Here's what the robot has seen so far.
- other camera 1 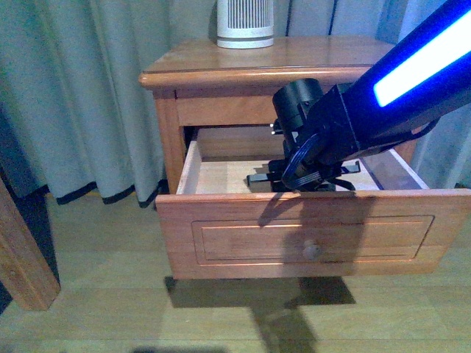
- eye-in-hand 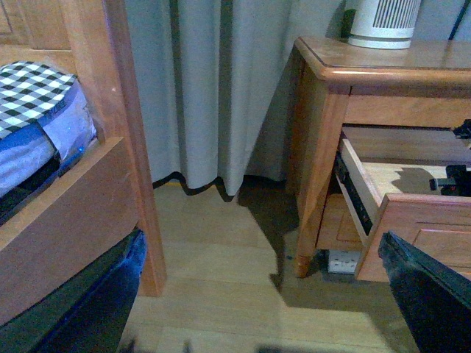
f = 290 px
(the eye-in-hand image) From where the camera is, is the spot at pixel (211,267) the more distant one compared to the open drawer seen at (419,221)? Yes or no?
yes

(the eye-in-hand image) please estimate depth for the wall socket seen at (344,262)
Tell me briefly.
Close to 71.2 centimetres.

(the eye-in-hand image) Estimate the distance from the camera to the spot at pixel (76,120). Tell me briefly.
Its depth is about 36.8 centimetres.

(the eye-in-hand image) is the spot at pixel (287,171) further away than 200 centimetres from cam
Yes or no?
no

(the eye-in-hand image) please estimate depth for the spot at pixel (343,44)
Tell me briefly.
About 65.0 centimetres from the camera.

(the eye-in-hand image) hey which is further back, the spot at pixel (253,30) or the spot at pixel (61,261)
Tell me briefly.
The spot at pixel (253,30) is deeper.

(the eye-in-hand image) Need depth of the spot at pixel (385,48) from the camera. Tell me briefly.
Maybe 60.7 centimetres.

